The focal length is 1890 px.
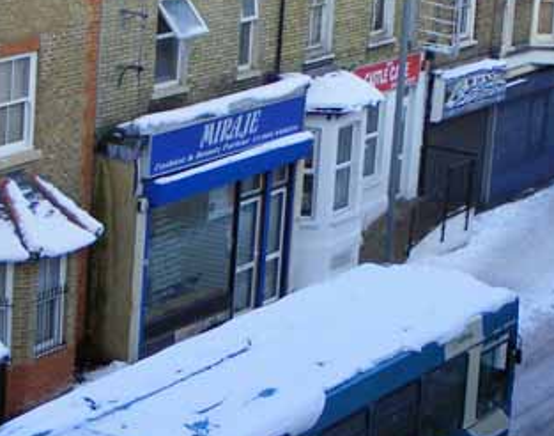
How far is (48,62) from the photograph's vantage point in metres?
27.6

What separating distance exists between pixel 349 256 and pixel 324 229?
48.1 inches

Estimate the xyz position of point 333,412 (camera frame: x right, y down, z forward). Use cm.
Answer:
(63, 214, 2083)

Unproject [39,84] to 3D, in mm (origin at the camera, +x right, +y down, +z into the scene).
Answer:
(-3453, -1947, 27434)

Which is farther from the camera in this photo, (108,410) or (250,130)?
(250,130)

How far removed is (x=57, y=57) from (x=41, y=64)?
40cm

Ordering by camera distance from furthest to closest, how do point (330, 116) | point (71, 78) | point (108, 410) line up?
point (330, 116), point (71, 78), point (108, 410)

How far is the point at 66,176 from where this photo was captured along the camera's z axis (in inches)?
1118

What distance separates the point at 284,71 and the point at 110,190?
5.73 meters

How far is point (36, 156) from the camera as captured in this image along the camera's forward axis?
90.8ft

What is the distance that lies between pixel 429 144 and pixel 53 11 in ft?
45.4

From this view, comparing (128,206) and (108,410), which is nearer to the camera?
(108,410)

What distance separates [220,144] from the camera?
100 feet

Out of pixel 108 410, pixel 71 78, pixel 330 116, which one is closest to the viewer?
pixel 108 410

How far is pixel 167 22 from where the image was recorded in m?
30.2

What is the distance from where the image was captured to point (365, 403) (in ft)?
70.8

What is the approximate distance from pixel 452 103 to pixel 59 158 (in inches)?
521

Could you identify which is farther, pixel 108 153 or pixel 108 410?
pixel 108 153

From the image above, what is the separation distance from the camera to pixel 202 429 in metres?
19.1

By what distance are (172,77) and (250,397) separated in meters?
11.6

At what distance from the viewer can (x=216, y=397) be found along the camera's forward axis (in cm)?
2013

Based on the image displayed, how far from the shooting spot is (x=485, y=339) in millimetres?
24701

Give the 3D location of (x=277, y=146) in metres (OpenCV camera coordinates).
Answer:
(0.00, -1.21, 31.90)
